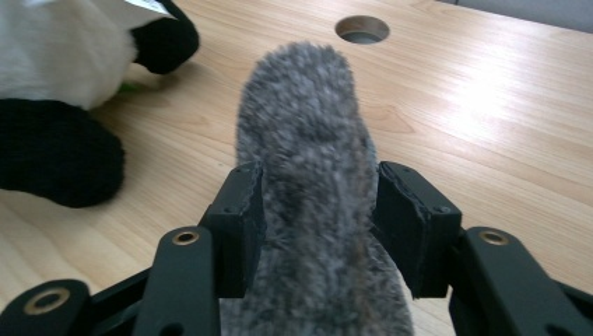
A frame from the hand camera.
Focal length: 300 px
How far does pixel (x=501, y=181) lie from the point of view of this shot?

17.6 cm.

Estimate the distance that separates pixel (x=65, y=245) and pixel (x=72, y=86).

8.3 cm.

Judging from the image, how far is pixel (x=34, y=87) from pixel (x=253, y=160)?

10.8 cm.

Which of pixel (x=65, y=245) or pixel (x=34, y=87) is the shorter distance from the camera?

Pixel (x=34, y=87).

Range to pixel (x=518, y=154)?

18.7 cm.

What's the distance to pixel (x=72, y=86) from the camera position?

14.9 cm.

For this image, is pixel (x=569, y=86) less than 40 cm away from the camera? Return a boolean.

True

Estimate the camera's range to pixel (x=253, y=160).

12.0 cm.

